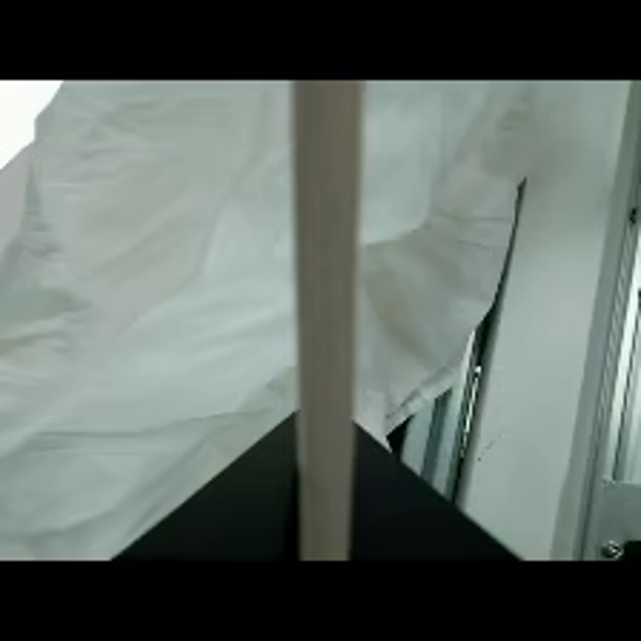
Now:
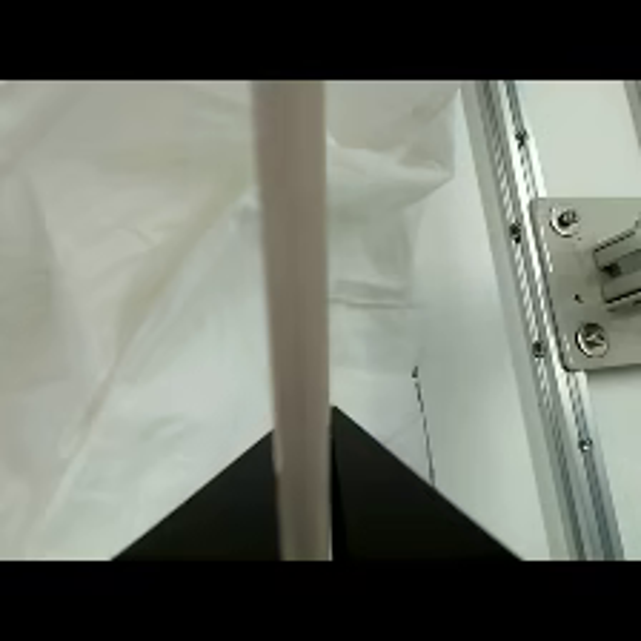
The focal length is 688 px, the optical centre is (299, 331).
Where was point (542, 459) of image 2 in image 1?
[603, 301]
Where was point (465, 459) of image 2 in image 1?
[534, 276]
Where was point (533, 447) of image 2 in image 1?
[598, 290]
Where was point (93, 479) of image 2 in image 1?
[254, 185]
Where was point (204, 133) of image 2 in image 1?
out of view
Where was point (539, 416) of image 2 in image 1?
[613, 268]
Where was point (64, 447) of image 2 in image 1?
[242, 158]
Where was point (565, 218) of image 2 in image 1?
out of view
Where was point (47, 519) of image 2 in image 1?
[218, 199]
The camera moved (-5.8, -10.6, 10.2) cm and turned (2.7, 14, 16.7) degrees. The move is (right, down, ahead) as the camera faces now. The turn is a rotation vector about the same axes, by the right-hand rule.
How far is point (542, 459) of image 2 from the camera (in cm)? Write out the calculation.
Match in image 1: (603, 301)
Lens distortion: small
Corrected for the turn = (603, 301) rotated by (-2.7, -14, -16.7) degrees = (405, 278)
Parallax in y = 278 - 459 = -181 px
Pixels from centre = 278 - 331 = -53 px
Depth = (focal length · move down - pixels from centre · move ahead) / parallax = (688 · (-10.6) - (-53) · 10.2) / (-181) = (-7292.8 - (-540.6)) / (-181) = -6752.2 / (-181) = 37.3 cm
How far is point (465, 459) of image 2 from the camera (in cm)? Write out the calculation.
Match in image 1: (534, 276)
Lens distortion: small
Corrected for the turn = (534, 276) rotated by (-2.7, -14, -16.7) degrees = (340, 272)
Parallax in y = 272 - 459 = -187 px
Pixels from centre = 272 - 331 = -59 px
Depth = (focal length · move down - pixels from centre · move ahead) / parallax = (688 · (-10.6) - (-59) · 10.2) / (-187) = (-7292.8 - (-601.8)) / (-187) = -6691 / (-187) = 35.8 cm
